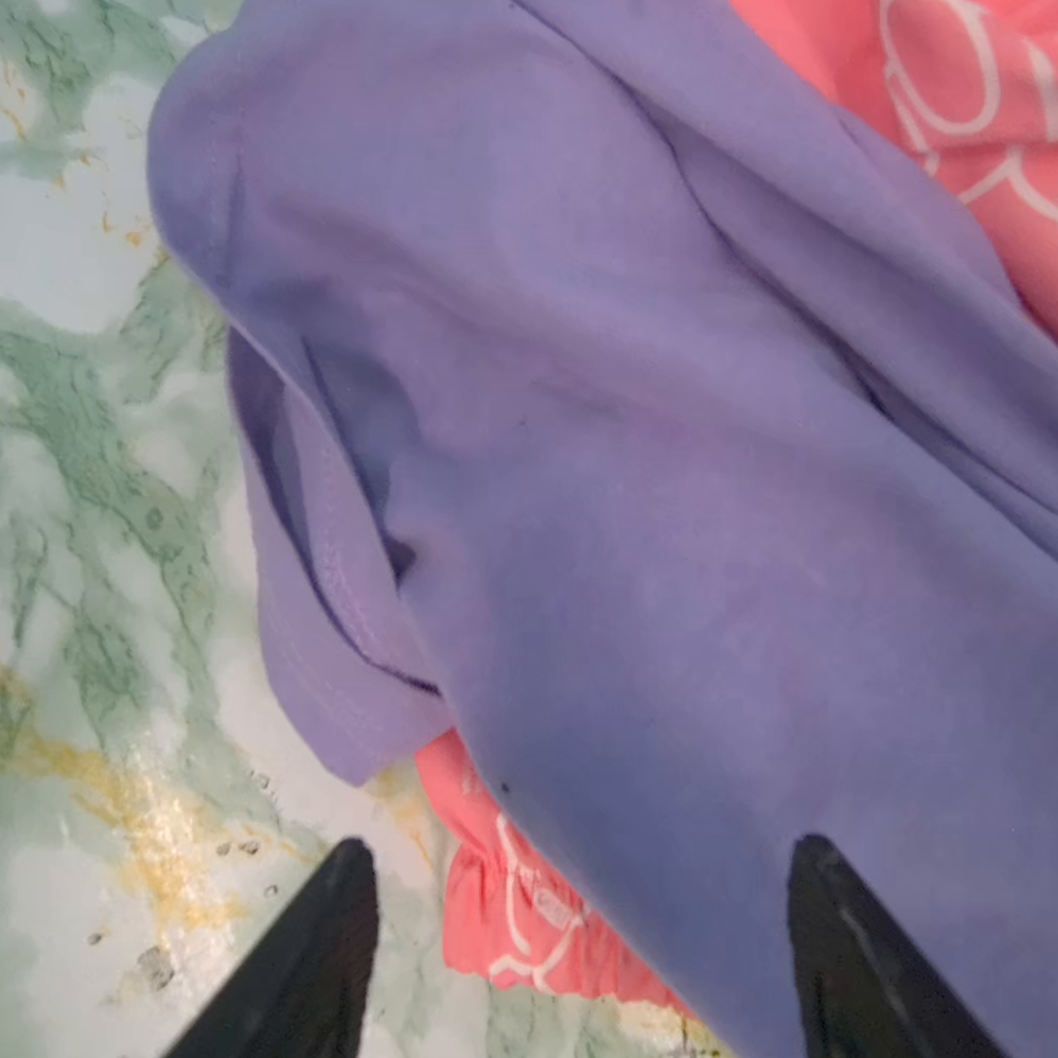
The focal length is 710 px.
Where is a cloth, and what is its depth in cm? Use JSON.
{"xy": [703, 501], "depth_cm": 15.1}
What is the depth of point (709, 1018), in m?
0.127
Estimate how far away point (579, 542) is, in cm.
15.0
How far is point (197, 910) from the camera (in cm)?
16.9
